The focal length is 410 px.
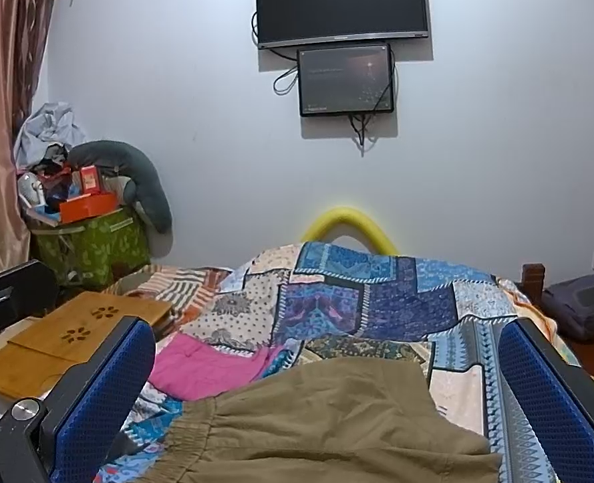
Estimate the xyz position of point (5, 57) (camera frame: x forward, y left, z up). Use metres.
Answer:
(1.548, 1.502, 0.879)

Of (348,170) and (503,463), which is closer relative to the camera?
(503,463)

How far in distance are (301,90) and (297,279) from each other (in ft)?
3.074

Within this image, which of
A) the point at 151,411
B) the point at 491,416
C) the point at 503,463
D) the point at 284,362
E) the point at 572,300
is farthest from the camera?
the point at 572,300

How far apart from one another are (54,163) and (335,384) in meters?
1.901

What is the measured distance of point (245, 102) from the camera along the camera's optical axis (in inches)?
68.16

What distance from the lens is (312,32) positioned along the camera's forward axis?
151.7 centimetres

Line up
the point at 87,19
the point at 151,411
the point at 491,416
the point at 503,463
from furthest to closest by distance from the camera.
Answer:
the point at 87,19 → the point at 151,411 → the point at 491,416 → the point at 503,463

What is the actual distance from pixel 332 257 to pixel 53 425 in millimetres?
994

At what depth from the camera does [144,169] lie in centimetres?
178.0

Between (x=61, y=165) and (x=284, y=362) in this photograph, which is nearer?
(x=284, y=362)

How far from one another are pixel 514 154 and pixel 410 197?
49.1cm

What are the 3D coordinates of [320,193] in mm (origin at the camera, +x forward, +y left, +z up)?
(1767, -100, 205)

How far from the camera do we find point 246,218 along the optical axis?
1.867 metres

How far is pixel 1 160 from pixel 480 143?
2.173 m

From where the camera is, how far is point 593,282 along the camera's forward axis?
1418mm

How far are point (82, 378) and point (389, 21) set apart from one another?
1.678 metres

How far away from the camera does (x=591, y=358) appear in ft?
4.286

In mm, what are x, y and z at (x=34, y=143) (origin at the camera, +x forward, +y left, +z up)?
(1769, 1358, 468)

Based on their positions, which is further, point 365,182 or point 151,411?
point 365,182

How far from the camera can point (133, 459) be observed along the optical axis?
43.6 cm

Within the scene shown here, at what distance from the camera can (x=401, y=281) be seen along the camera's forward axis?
0.938 meters

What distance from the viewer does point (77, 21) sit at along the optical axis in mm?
1804
